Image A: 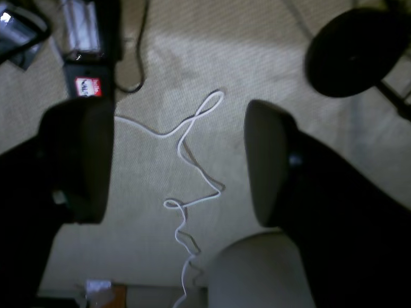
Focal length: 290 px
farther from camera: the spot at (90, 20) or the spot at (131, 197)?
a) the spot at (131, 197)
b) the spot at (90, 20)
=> a
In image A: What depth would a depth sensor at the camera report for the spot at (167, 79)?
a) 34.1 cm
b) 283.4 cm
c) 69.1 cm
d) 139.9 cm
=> c
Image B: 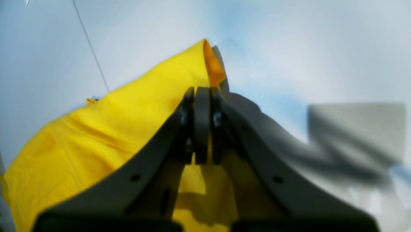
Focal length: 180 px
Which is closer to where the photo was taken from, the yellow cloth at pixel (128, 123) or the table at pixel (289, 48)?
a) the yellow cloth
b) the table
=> b
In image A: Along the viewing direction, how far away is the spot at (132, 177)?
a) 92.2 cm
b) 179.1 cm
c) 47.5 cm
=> a
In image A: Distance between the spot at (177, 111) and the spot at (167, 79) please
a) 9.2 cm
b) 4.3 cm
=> a
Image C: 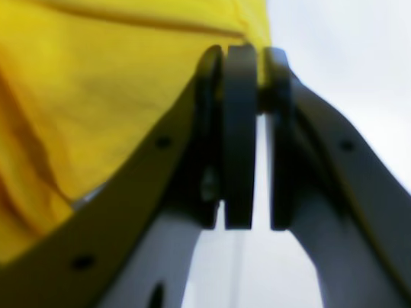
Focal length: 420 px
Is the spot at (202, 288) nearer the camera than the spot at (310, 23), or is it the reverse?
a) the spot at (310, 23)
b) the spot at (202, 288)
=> a
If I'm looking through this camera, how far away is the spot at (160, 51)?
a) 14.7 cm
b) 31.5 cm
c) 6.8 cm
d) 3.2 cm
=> a
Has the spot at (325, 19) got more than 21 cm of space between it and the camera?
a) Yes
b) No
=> b
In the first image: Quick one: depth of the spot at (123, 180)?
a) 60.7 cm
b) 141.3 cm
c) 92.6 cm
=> c
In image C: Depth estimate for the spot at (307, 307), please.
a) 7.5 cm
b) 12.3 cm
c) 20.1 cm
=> c
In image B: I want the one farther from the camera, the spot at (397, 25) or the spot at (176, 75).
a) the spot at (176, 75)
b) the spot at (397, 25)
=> a
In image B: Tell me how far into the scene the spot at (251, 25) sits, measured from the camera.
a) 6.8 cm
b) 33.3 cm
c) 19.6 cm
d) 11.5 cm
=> d
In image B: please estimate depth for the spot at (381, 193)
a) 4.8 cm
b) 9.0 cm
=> b
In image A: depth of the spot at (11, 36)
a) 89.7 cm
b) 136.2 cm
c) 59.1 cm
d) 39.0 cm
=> c
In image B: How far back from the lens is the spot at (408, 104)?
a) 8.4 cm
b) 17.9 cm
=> a
